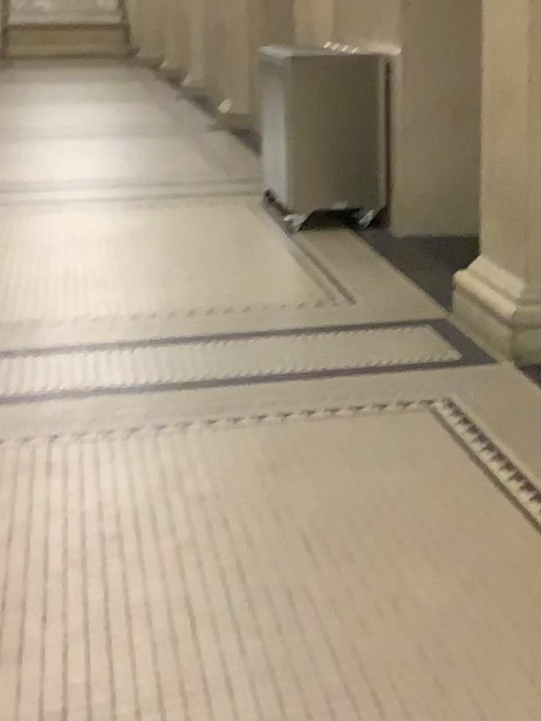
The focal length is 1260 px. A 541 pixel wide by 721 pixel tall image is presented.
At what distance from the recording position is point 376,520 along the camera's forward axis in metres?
3.28

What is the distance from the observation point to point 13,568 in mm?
3102

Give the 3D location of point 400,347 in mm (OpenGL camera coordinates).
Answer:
(488, 47, -4753)

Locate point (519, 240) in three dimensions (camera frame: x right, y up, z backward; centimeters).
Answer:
(91, 44, -458)

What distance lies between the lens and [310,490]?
3.49 meters

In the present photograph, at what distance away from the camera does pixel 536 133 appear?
444 centimetres

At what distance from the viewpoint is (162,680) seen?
258 cm

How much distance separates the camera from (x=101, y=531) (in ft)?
10.8

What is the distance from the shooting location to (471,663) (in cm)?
258

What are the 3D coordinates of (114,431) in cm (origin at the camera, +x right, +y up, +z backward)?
(-48, -22, -403)

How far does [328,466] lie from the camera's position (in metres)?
3.66

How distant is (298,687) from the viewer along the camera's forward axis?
8.32 feet
